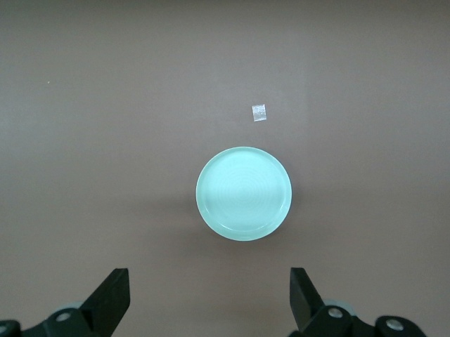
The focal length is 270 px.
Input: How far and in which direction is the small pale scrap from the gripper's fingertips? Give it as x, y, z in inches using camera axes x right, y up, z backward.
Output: (2.7, 7.1, -14.0)
